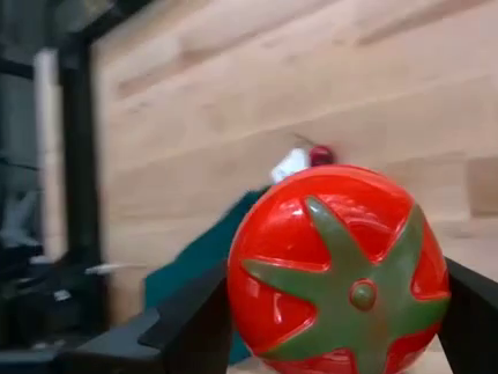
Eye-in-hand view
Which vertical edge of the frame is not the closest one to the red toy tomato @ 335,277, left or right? left
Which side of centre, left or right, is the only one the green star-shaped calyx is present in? right
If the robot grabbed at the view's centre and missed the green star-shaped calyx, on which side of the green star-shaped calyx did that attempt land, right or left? left
